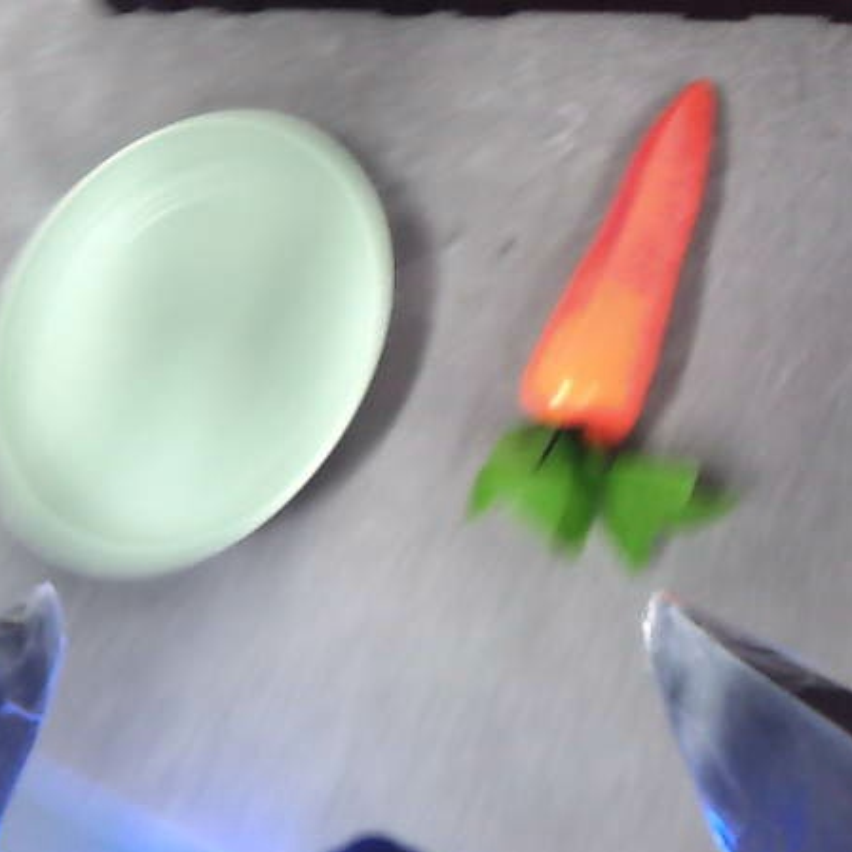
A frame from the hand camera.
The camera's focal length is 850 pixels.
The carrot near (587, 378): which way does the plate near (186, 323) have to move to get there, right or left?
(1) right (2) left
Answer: (1) right
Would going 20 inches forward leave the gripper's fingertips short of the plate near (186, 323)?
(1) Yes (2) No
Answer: (2) No
